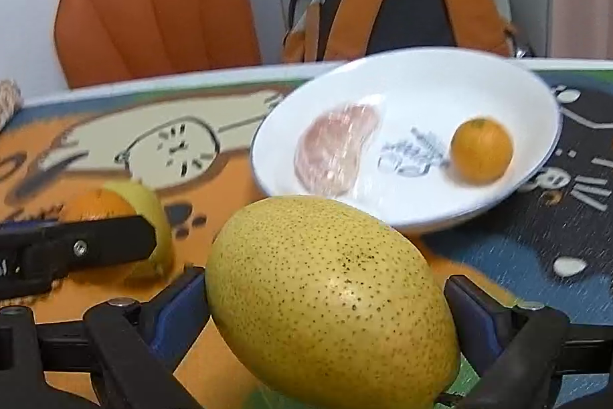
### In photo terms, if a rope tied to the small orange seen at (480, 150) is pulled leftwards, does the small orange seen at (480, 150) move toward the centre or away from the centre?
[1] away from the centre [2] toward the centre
[2]

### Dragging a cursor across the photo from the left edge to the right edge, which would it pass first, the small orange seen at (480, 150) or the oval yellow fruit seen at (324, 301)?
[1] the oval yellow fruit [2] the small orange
[1]

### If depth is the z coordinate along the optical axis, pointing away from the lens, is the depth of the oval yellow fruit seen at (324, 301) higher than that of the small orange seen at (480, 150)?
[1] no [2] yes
[1]

